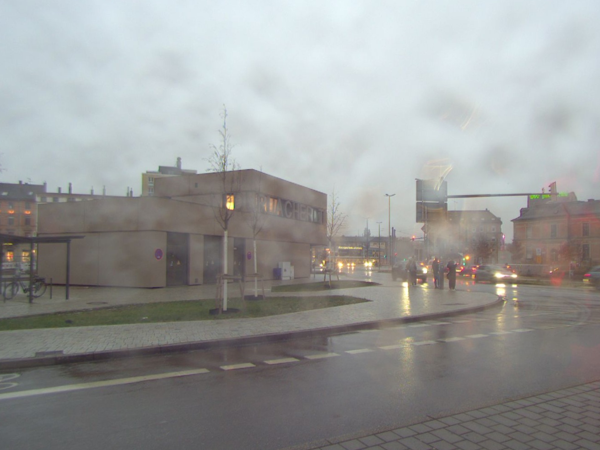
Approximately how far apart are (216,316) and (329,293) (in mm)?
8550

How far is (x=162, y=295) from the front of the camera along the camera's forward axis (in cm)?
1954

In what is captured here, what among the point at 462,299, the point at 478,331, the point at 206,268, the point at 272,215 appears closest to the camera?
the point at 478,331

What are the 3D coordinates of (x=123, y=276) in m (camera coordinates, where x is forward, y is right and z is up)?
(24.01, -9.26, -2.63)

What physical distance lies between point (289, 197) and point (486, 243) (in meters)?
49.1

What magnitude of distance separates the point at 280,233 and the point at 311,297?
704 inches

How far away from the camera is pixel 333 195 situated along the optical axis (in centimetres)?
2637

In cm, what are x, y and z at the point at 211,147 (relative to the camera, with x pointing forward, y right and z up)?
(1342, -258, 217)

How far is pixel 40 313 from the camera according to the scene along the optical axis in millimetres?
14323

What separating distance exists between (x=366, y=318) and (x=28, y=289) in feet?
44.7

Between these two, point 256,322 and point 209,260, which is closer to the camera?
point 256,322

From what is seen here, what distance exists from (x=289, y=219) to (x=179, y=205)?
1253 centimetres

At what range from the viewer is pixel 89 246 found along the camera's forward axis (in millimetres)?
25213

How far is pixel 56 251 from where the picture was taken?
26376 mm

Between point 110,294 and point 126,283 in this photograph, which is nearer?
point 110,294

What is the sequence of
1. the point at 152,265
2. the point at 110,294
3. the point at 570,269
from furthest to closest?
1. the point at 570,269
2. the point at 152,265
3. the point at 110,294

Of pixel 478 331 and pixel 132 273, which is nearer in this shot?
pixel 478 331

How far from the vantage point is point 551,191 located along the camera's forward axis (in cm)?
2772

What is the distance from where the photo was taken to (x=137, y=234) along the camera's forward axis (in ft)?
77.5

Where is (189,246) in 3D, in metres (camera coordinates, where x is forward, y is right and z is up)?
(25.85, -6.24, -1.17)

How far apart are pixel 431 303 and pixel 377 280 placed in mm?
14946

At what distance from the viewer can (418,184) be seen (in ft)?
85.3

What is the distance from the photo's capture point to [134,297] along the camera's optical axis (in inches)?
743
